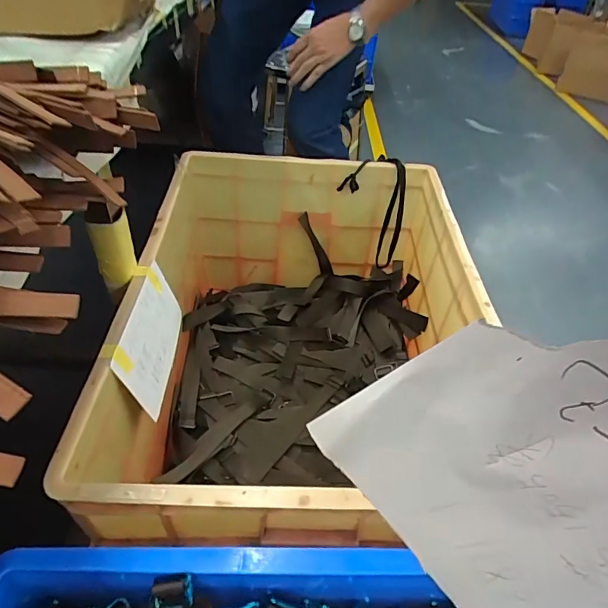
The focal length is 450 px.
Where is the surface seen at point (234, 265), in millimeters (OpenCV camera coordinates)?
(-206, -115, 1313)

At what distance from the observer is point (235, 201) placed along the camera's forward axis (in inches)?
45.66

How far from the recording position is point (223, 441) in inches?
36.66

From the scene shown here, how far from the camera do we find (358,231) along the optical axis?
122.6 cm

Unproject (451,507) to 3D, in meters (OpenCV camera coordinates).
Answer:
(0.126, 0.174, 0.381)

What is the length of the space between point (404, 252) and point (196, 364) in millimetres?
641

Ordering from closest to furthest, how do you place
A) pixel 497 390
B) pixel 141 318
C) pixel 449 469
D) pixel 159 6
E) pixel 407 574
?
pixel 497 390, pixel 449 469, pixel 407 574, pixel 141 318, pixel 159 6

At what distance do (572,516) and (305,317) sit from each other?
83.9 cm

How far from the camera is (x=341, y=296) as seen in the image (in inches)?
48.38

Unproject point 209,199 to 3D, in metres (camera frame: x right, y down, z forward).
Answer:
(-0.244, -0.269, 1.148)

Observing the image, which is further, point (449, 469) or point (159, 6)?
point (159, 6)

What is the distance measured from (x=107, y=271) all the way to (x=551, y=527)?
0.684 meters

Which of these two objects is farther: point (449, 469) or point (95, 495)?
point (95, 495)

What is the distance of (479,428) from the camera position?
35.1 centimetres

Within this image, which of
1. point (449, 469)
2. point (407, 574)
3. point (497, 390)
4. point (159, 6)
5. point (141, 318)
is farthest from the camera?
point (159, 6)

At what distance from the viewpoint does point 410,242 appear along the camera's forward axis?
1.247m

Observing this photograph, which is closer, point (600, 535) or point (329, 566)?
point (600, 535)

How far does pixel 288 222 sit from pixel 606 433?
0.970 meters

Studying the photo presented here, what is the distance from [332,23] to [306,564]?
37.99 inches

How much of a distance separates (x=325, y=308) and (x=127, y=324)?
24.23 inches

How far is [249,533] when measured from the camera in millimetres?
627

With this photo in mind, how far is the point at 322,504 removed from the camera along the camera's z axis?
0.502 meters

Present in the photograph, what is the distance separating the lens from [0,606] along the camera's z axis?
0.455 meters
